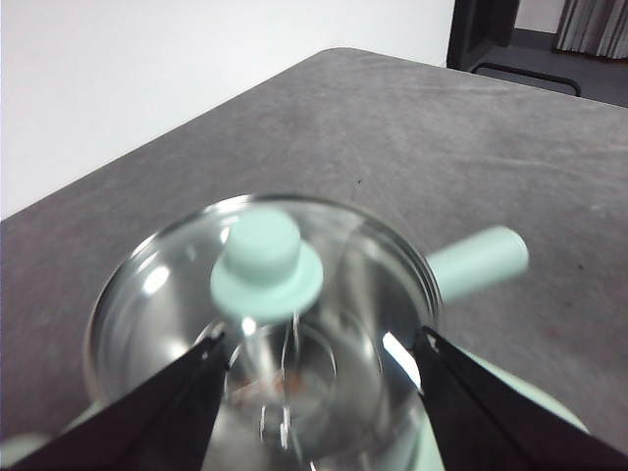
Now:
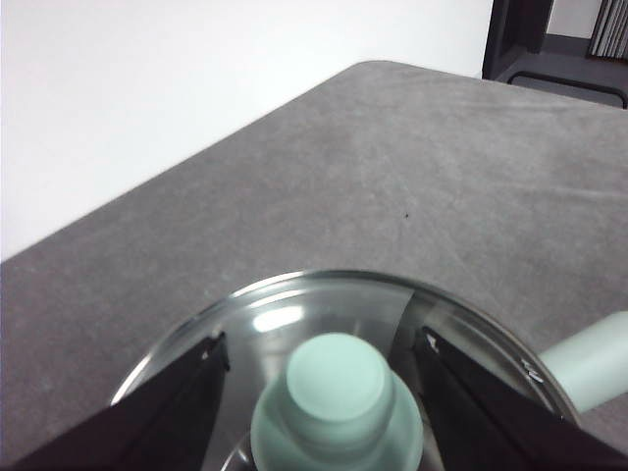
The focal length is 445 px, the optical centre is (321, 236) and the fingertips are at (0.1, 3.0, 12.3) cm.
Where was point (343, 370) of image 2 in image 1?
[268, 234]
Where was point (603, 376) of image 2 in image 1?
[471, 270]
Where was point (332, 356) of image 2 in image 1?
[262, 227]
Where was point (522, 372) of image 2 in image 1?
[405, 257]
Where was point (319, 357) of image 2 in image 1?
[253, 228]
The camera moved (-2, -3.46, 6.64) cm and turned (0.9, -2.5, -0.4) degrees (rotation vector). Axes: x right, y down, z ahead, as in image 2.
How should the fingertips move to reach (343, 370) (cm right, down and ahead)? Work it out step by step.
Same point in image 1: (268, 234)
Lens distortion: small
Without the rotation = (268, 234) rotated by (-0.9, 2.5, 0.4) degrees = (288, 241)
Parallax in y = 241 - 370 = -129 px
Pixels from centre = 241 - 236 = 5 px
Depth = (focal length * move down - pixels from centre * move ahead) / parallax = (445 * (-3.46) - 5 * 6.64) / (-129) = (-1539.7 - 33.2) / (-129) = -1572.9 / (-129) = 12.2 cm
Right of the camera = (x - centre x) * depth / focal length = (343 - 321) * 12.2 / 445 = 0.6 cm
Down from the camera = (y - centre y) * depth / focal length = (370 - 236) * 12.2 / 445 = 3.7 cm
From the fingertips = (right, down, depth) - fingertips = (0.6, 3.7, 12.2) - (0.1, 3.0, 12.3) = (0.5, 0.7, -0.1) cm
Between the fingers? yes
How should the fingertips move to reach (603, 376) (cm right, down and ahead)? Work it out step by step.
Same point in image 1: (471, 270)
Lens distortion: small
Without the rotation = (471, 270) rotated by (-0.9, 2.5, 0.4) degrees = (493, 279)
Parallax in x = 493 - 603 = -110 px
Pixels from centre = 493 - 321 = 172 px
Depth = (focal length * move right - pixels from centre * move ahead) / parallax = (445 * (-2) - 172 * 6.64) / (-110) = (-890 - 1142.08) / (-110) = -2032.08 / (-110) = 18.5 cm
Right of the camera = (x - centre x) * depth / focal length = (603 - 321) * 18.5 / 445 = 11.7 cm
Down from the camera = (y - centre y) * depth / focal length = (376 - 236) * 18.5 / 445 = 5.8 cm
From the fingertips = (right, down, depth) - fingertips = (11.7, 5.8, 18.5) - (0.1, 3.0, 12.3) = (11.6, 2.8, 6.2) cm
Between the fingers? no
